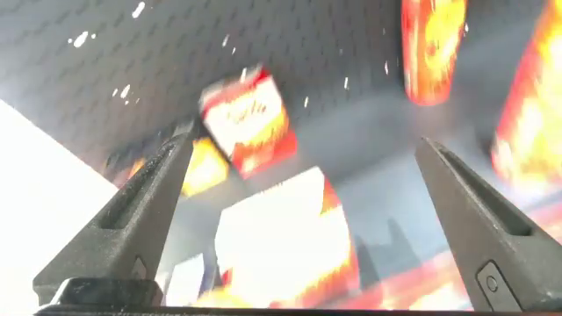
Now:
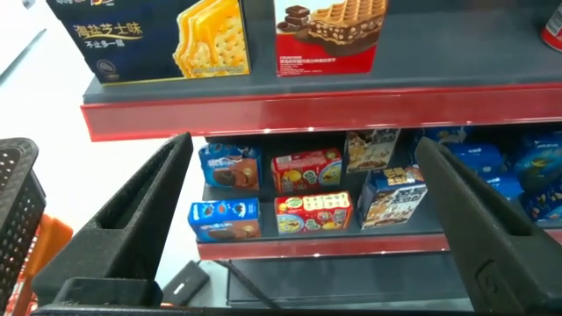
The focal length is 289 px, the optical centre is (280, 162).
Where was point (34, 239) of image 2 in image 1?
out of view
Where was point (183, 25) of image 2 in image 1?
out of view
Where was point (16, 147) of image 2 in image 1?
out of view
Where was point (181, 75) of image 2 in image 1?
out of view
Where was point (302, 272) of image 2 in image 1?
out of view
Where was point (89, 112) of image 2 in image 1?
out of view
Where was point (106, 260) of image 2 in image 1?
on the gripper
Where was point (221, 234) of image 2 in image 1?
out of view
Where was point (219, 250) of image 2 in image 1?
out of view
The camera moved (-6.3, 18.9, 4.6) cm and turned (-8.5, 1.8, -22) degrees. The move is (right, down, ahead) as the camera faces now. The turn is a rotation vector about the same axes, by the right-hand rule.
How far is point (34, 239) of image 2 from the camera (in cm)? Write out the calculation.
Same point in image 1: out of view, so can't triangulate
Depth by eye: about 34.3 cm
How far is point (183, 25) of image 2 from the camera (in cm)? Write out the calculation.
Same point in image 1: out of view, so can't triangulate
Depth by eye: about 25.4 cm
